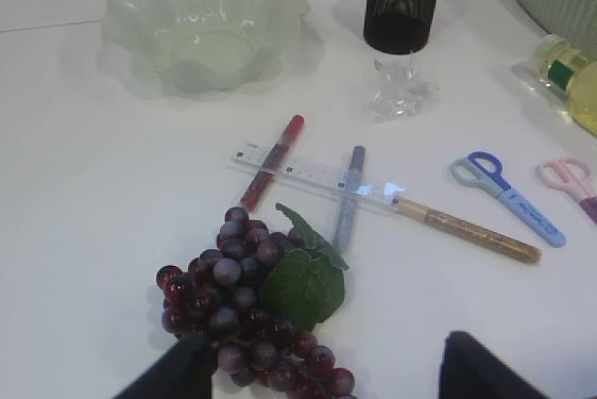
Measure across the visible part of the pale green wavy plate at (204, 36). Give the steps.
Real span ≈ 18.3 cm
Opposite edges: (116, 43), (295, 43)
Apparent span = 295 - 116 = 179 px
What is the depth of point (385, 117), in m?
0.544
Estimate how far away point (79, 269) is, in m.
0.415
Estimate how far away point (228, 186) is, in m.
0.476
